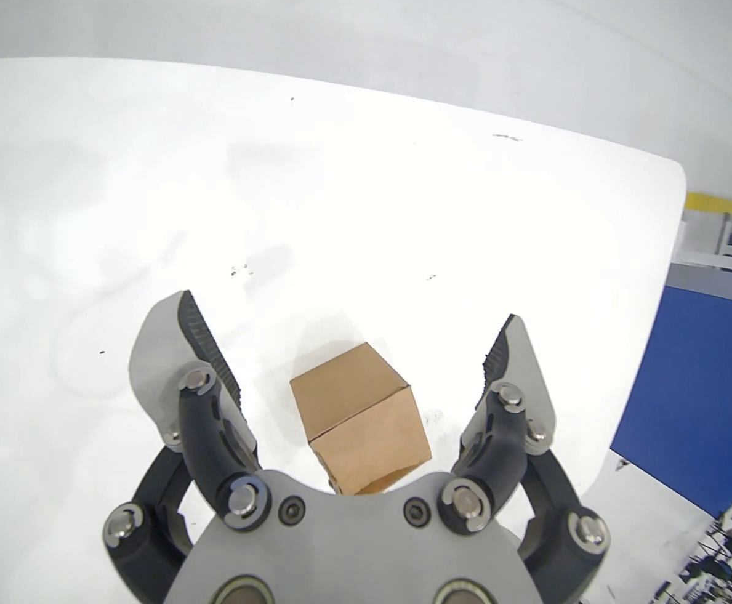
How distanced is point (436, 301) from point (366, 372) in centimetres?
10.9

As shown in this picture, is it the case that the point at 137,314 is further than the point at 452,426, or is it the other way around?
the point at 452,426

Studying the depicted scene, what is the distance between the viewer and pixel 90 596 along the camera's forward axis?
0.242 meters

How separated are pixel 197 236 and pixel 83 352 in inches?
4.66

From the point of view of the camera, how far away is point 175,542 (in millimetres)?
65

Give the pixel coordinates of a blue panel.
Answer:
[697, 375]

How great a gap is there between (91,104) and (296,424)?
0.284m

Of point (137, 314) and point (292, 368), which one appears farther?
point (292, 368)

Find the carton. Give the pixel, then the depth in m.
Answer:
(365, 426), 0.205 m

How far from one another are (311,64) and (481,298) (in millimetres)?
259

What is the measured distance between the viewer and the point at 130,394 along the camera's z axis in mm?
214

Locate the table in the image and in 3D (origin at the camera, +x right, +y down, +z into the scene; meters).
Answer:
(155,190), at (-0.141, -0.075, 0.186)

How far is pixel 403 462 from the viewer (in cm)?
22.8

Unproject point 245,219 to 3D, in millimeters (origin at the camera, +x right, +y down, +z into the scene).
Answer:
(-88, -61, 213)

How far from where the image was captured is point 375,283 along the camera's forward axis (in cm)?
26.7

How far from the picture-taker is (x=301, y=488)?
0.194 feet

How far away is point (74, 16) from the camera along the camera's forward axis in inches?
5.77

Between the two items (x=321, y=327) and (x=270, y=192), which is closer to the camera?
(x=270, y=192)

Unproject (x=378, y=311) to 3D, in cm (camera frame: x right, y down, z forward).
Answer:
(1.2, 0.9, 27.7)

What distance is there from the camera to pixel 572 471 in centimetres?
50.0
